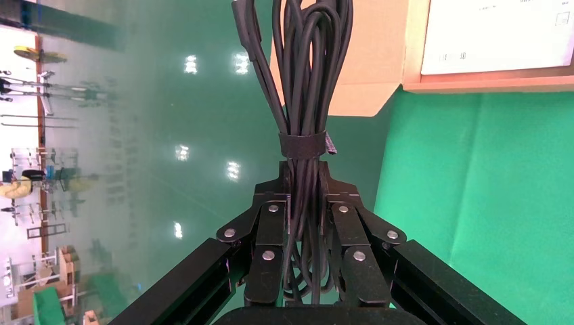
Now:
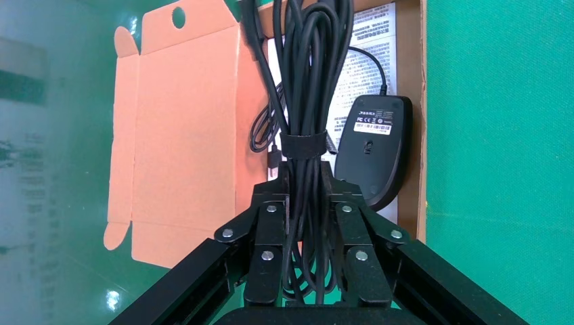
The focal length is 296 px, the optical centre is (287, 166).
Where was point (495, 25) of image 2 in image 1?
out of view
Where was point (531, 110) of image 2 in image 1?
out of view
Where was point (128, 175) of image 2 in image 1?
hidden
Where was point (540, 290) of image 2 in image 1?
out of view
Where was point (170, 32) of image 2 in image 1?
out of view
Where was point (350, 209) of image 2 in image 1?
on the gripper
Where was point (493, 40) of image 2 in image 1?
out of view
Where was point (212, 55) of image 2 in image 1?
out of view
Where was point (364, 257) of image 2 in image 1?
on the gripper
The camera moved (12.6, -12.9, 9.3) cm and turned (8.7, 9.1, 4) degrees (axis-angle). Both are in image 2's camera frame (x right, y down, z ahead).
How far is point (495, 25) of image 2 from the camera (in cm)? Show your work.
Same point in image 1: out of view, so can't triangulate
Estimated depth ≈ 21.6 cm
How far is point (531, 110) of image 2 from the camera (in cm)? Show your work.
Same point in image 1: out of view, so can't triangulate
Estimated depth ≈ 20.5 cm
